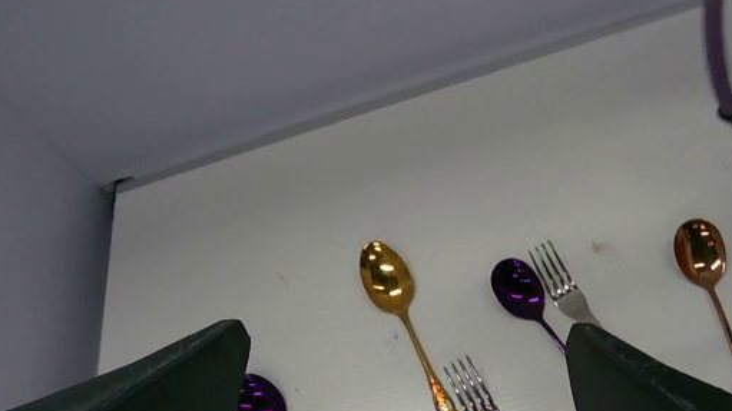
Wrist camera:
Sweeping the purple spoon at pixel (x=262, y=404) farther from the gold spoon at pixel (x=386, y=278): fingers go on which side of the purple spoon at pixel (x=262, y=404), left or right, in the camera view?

right

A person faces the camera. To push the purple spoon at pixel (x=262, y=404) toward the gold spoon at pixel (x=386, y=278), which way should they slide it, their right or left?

left

